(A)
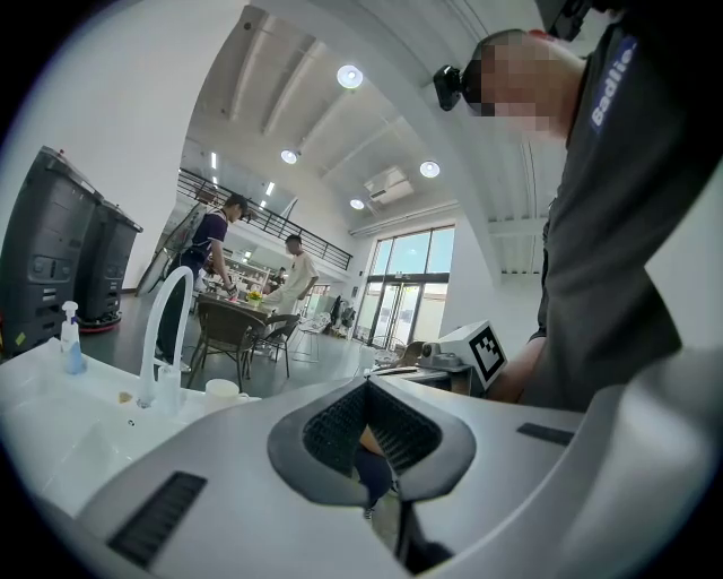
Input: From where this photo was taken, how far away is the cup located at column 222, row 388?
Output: 0.32 m.
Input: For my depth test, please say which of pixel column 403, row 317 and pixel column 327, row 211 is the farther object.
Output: Pixel column 327, row 211.
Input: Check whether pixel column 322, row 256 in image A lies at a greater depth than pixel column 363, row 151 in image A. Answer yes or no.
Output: Yes.
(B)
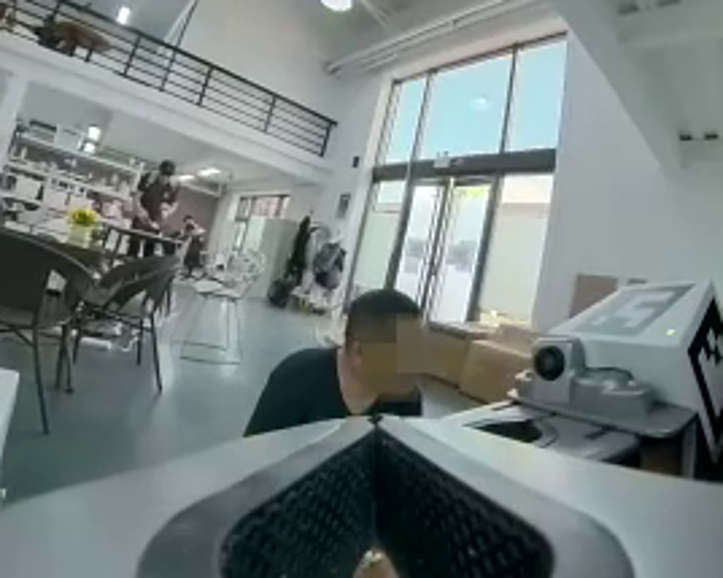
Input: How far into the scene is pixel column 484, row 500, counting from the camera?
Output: 0.08 m.
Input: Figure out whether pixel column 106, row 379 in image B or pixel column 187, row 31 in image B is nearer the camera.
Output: Pixel column 106, row 379 in image B.
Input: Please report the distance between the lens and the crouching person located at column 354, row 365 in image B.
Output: 1.01 m.
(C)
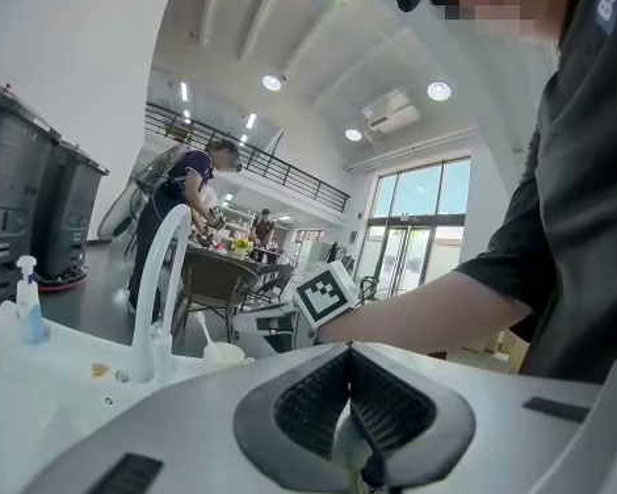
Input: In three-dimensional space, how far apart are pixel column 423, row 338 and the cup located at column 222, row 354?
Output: 0.39 m.
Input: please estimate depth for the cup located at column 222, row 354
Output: 0.39 m.
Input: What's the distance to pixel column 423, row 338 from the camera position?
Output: 0.22 m.
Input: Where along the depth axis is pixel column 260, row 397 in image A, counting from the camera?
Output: 1.17 m.
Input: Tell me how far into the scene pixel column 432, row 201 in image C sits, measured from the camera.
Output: 4.57 m.
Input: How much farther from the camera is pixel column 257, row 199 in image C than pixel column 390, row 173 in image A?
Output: 1.76 m.
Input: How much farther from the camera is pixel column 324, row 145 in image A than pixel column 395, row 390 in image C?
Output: 4.47 m.
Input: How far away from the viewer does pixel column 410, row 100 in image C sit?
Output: 3.81 m.
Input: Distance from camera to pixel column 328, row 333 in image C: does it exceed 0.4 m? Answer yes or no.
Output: No.
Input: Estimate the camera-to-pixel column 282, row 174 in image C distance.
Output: 6.39 m.
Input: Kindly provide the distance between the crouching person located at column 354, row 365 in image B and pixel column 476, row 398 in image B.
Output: 2.85 m.
